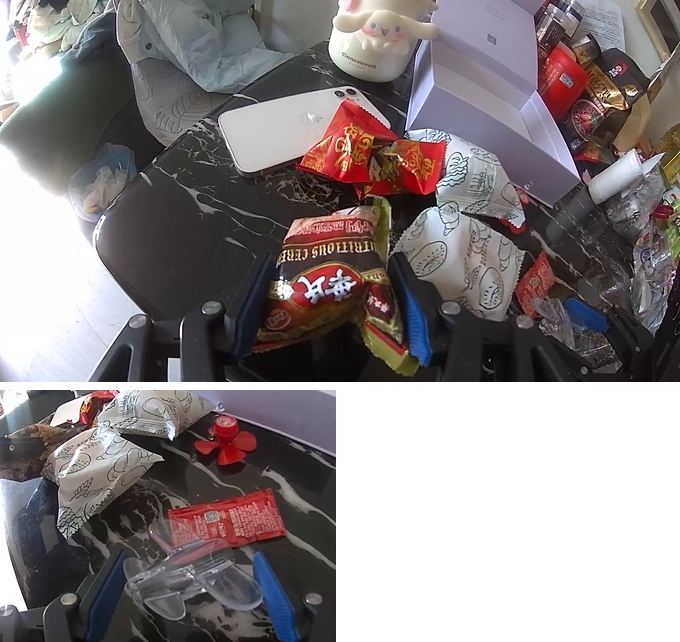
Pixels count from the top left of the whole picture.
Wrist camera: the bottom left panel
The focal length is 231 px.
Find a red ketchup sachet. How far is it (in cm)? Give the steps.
Pixel: (230, 521)
Opposite edges: (171, 535), (278, 511)
Apparent size = √((278 - 171)² + (535 - 511)²) = 110 px
Physical size ≈ 7.8 cm
Distance from the camera = focal length · physical size / apparent size = 231 · 7.8 / 110 = 16.4 cm
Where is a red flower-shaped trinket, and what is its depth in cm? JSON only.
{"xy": [226, 442], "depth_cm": 19.6}
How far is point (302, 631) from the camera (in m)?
0.061
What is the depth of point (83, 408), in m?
0.241
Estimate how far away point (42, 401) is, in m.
0.825
